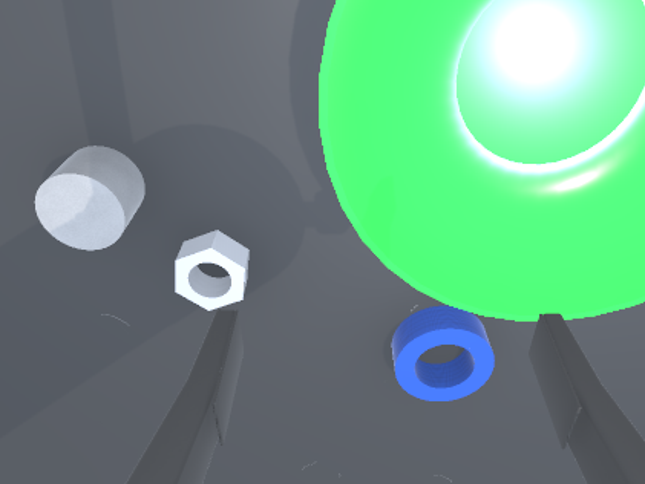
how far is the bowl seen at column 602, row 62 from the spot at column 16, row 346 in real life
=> 32.5cm.
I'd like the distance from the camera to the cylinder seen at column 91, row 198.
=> 23.0cm.
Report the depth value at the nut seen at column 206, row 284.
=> 27.9cm.
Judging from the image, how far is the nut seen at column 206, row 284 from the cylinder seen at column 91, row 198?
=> 7.2cm.
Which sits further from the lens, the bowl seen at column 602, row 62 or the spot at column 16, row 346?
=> The spot at column 16, row 346.
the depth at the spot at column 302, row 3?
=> 21.8cm.
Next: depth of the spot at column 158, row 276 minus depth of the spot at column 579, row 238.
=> 3.8cm.
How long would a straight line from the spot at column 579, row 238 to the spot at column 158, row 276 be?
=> 20.5cm.
